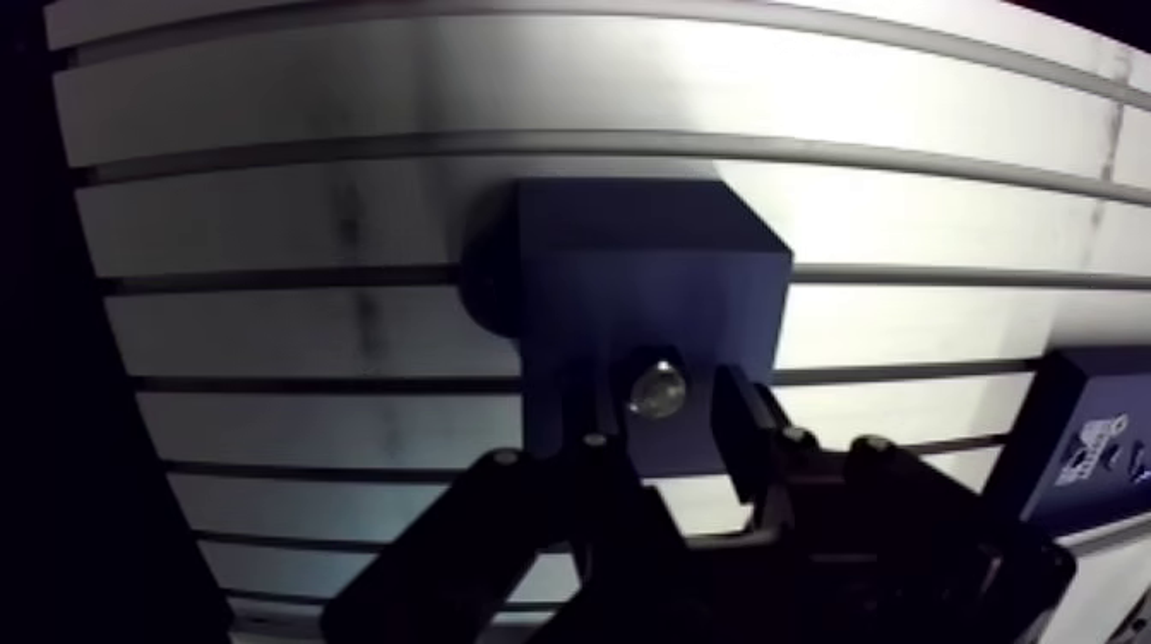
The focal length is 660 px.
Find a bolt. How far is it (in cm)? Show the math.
Location: (656, 386)
Edge pixels: (637, 415), (681, 371)
Size in the image = sqrt((681 - 637)^2 + (415 - 371)^2) = 62 px
True size: about 1.7 cm
Distance = focal length * true size / size in the image = 660 * 1.7 / 62 = 18.1 cm
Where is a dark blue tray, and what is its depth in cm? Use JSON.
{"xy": [1066, 420], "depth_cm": 26.3}
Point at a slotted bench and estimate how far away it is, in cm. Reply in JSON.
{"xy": [309, 343], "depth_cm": 25.6}
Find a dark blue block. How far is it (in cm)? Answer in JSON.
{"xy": [651, 257], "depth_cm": 17.0}
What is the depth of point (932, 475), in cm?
11.8
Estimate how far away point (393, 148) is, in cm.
22.7
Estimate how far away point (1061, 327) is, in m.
0.270
